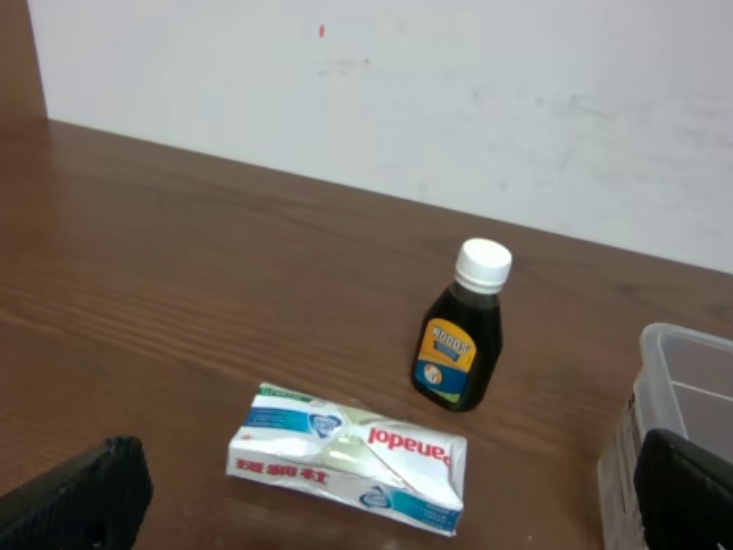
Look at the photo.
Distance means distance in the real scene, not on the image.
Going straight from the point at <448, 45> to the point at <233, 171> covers 0.287 metres.
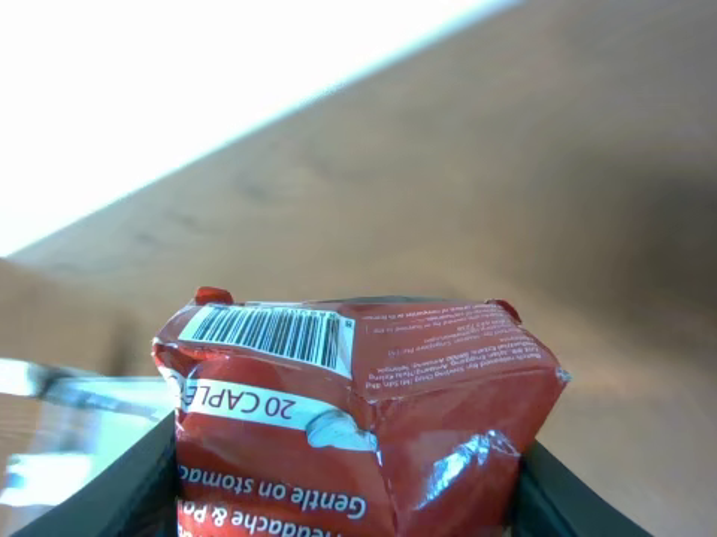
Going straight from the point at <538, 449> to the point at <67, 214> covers 0.870 metres.
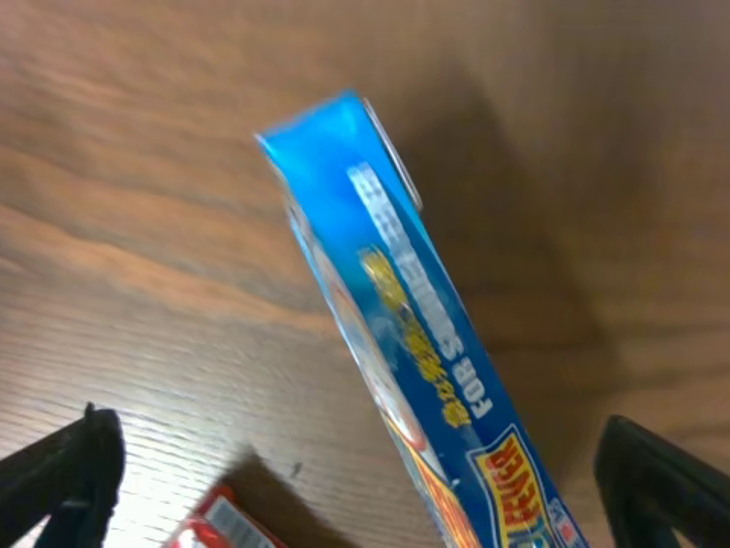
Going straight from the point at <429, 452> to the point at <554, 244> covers 0.133 metres.
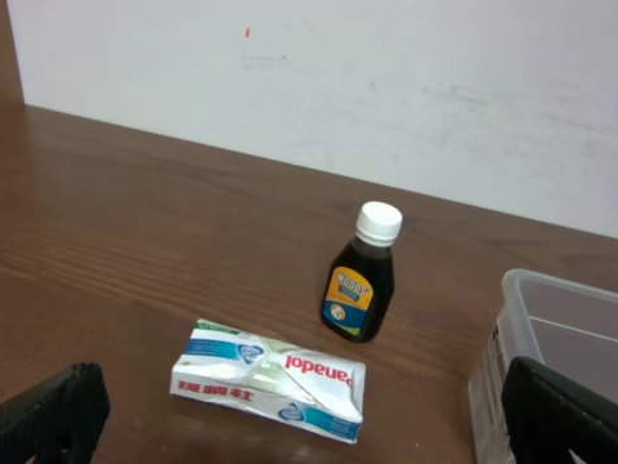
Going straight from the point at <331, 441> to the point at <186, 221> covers 0.280 metres.
